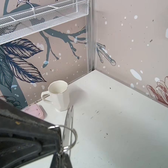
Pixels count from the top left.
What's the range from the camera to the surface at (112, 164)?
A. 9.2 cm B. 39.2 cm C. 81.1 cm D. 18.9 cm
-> B
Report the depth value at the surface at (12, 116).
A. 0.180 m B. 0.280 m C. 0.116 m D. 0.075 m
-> D
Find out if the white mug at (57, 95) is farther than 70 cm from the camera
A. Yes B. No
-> B
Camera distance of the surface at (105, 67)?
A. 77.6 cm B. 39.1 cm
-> A
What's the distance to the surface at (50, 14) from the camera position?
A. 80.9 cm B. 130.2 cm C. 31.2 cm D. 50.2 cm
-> D
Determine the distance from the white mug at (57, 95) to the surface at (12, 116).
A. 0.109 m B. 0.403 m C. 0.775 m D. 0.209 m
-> B
